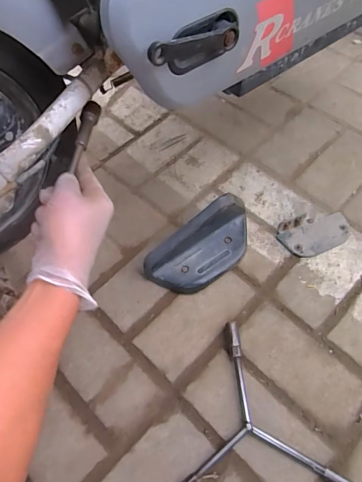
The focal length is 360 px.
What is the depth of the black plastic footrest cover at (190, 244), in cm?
55.2
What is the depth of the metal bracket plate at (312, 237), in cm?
59.1
